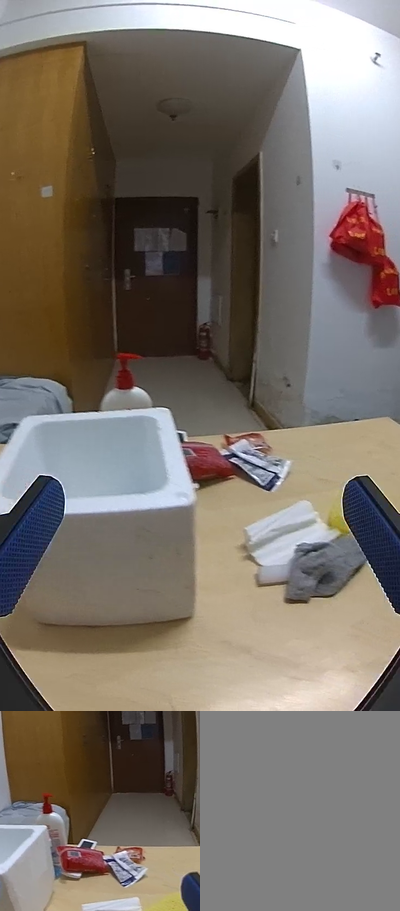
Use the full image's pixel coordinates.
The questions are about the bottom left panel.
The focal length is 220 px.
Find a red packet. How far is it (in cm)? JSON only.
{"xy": [83, 858], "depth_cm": 52.0}
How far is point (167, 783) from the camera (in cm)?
385.5
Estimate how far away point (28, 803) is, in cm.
193.1
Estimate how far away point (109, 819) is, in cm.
297.0
